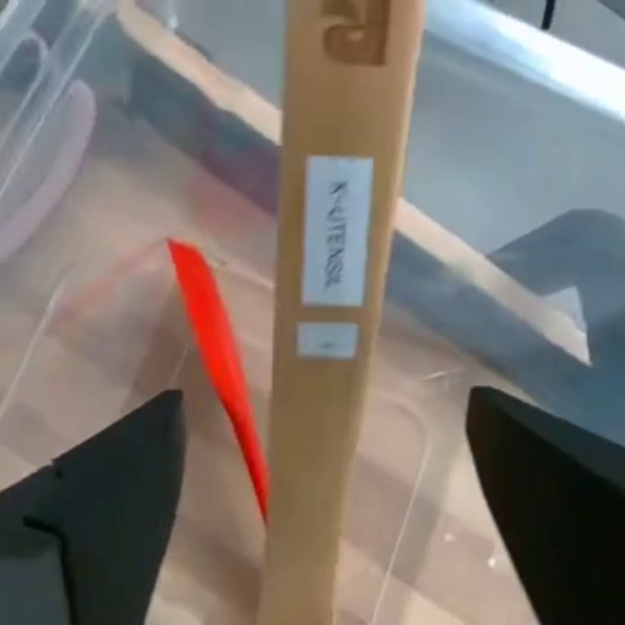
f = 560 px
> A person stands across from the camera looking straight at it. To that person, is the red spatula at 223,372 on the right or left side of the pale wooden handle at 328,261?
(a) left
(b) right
(b) right
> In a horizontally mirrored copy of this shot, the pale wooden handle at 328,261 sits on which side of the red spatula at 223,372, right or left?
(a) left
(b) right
(a) left
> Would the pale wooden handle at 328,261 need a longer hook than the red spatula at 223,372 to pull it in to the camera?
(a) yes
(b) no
(b) no
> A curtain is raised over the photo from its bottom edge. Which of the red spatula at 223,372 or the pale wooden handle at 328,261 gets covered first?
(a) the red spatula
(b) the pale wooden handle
(a) the red spatula
